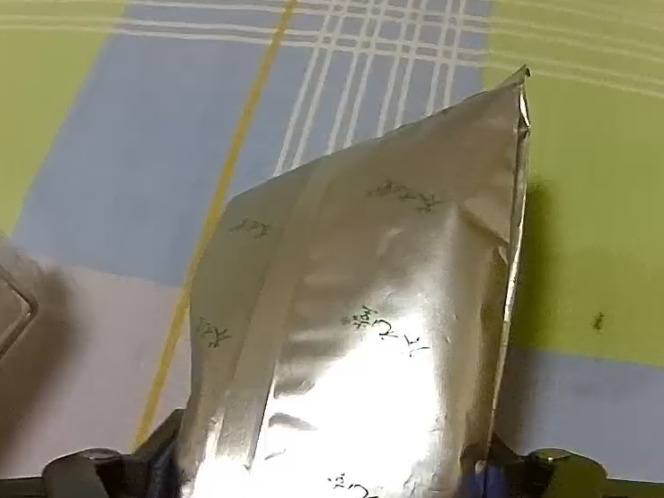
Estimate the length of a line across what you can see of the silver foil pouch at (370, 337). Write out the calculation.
Real size: about 5.4 cm
Edge pixels: (191, 323), (506, 349)
Size in the image = sqrt((506 - 191)^2 + (349 - 323)^2) = 316 px
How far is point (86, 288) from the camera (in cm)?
19.6
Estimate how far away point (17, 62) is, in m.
0.241
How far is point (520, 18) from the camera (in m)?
0.222
